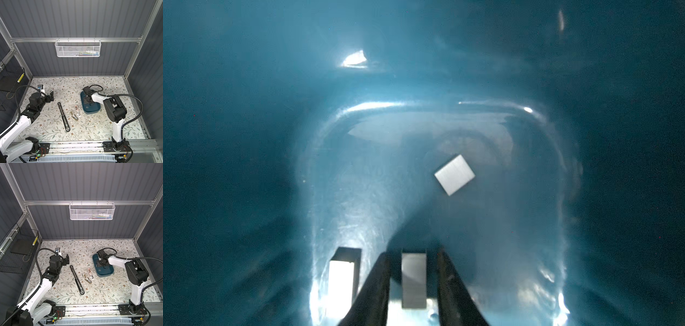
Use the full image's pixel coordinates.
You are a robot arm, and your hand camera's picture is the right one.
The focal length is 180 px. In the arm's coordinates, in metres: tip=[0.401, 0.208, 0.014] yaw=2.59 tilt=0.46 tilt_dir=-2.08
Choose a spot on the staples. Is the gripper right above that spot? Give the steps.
Staples: pixel (414, 279)
Spot straight below the gripper: (412, 263)
Offset right in the image ≈ 0.001 m
Offset up in the image ≈ -0.008 m
Image right, in the arm's axes = (cos(yaw), sin(yaw)) = (cos(2.59), sin(2.59)) = (-0.852, 0.524)
Image up, in the arm's axes = (-sin(yaw), cos(yaw)) = (-0.524, -0.852)
Move = offset right × image right + offset up × image up = 0.001 × (-0.852, 0.524) + (-0.008) × (-0.524, -0.852) = (0.003, 0.007) m
Goal = tip + move = (0.401, 0.208) + (0.003, 0.007) = (0.404, 0.215) m
Distance to move = √(0.003² + 0.007²) = 0.008 m
Lined up (within 0.02 m)? 0.008 < 0.02, so yes
